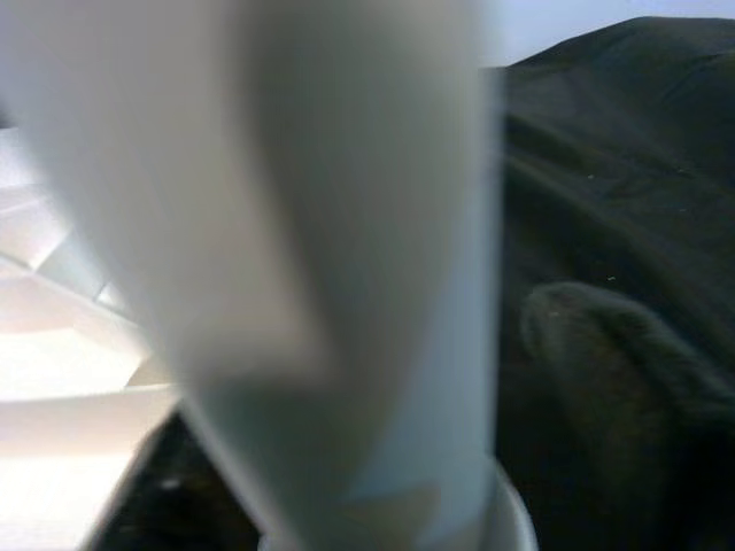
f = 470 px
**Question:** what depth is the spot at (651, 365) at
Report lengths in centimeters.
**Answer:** 6.7 centimeters

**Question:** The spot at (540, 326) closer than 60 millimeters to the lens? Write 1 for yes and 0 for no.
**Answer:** 0

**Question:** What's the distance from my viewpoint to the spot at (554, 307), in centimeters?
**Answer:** 8.9 centimeters

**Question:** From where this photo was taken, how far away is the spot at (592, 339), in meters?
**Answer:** 0.075 meters

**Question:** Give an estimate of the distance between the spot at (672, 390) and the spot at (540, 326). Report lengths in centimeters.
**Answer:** 3.1 centimeters

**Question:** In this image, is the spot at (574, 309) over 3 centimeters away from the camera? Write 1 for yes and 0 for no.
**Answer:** 1

